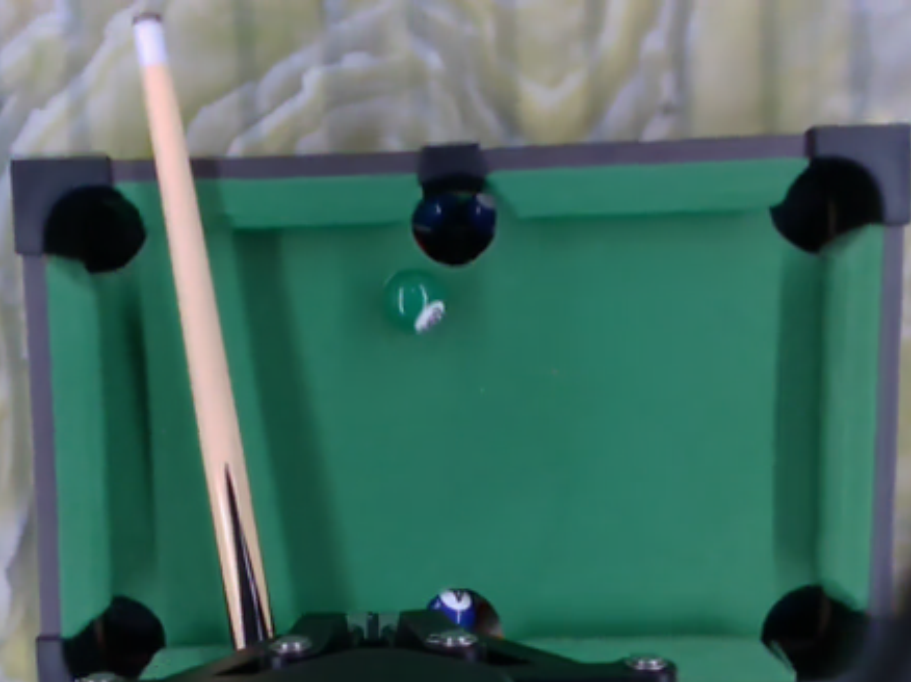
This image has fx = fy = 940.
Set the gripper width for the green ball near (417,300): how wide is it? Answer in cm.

2 cm.

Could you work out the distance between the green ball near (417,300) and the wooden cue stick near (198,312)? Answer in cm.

9 cm.

